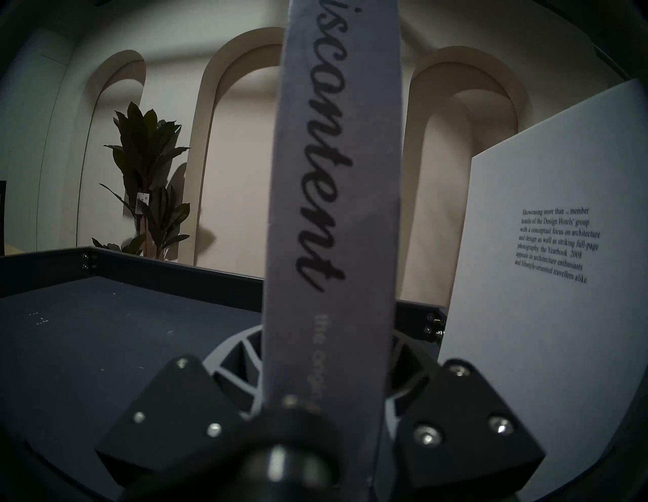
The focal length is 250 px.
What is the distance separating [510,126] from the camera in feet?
4.62

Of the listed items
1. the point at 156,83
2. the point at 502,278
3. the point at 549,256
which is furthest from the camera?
the point at 156,83

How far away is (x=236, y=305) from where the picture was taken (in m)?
0.39

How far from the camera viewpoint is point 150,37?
1.42 meters

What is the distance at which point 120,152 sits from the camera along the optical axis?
1.21 meters

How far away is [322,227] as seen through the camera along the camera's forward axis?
0.06 m

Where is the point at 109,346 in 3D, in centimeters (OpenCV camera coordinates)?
(-22.9, 10.2, 23.0)

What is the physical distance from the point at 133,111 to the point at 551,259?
169.1 centimetres

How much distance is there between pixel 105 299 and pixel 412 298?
156.7 cm

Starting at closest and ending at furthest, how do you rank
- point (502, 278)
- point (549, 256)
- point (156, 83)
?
point (549, 256)
point (502, 278)
point (156, 83)

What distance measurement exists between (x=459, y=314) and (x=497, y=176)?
0.320 feet

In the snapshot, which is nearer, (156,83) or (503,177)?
(503,177)

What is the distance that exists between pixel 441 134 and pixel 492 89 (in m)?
0.52

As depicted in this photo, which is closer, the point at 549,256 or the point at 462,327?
the point at 549,256

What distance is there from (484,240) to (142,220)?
1781 mm

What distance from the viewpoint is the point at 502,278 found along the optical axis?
12.7cm

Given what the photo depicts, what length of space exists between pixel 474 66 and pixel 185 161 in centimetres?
199.3

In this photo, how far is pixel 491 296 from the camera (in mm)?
135

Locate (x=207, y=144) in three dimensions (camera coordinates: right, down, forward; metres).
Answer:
(-0.789, -0.750, 1.637)

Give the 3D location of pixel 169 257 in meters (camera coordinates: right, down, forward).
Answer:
(-0.992, 0.033, 1.544)

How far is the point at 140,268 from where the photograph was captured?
408 millimetres

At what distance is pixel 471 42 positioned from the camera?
1216mm

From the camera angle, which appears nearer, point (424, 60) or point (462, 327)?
point (462, 327)
